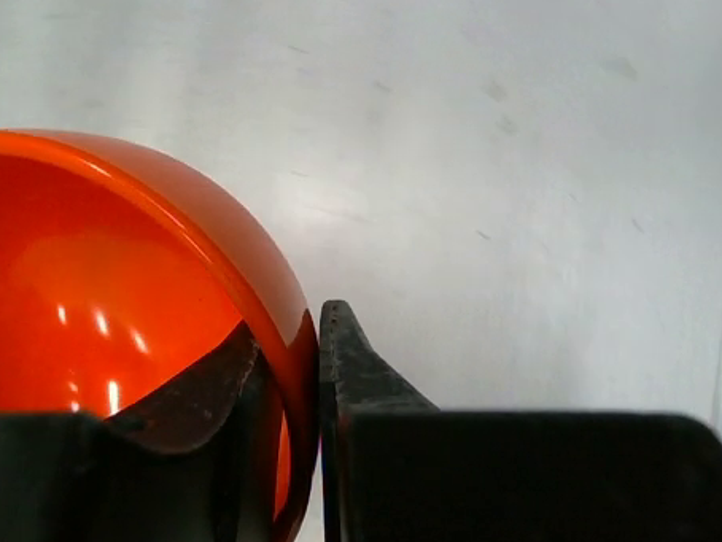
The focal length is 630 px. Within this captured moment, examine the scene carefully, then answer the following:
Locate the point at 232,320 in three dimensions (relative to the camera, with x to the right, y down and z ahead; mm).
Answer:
(-33, 13, 162)

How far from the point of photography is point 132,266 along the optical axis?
0.535 ft

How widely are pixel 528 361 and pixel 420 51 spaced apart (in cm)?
14.0

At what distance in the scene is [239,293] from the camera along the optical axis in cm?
10.9

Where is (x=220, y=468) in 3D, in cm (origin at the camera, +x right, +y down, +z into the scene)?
(-1.6, 2.2, 6.9)

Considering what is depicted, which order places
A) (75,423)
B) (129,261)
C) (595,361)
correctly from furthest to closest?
(595,361) > (129,261) > (75,423)

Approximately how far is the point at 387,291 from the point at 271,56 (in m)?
0.12

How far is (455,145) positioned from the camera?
0.27m

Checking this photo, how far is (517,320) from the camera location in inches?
10.45

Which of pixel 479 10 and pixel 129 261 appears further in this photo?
pixel 479 10

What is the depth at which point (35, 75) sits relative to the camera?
0.28m

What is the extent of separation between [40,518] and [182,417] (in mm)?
44

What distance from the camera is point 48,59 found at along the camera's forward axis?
27.6 cm

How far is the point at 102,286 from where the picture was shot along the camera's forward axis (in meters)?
0.17

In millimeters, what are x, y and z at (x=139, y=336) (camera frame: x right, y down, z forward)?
(-61, 18, 170)

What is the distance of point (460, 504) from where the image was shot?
0.03m

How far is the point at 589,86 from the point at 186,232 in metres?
0.22

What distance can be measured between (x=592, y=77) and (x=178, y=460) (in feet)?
0.86

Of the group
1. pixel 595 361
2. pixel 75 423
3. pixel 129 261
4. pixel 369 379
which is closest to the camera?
pixel 75 423

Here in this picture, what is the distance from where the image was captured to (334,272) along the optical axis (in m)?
0.27

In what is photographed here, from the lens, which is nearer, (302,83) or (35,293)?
(35,293)

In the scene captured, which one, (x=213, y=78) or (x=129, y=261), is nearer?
(x=129, y=261)

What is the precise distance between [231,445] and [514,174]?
21.6 cm
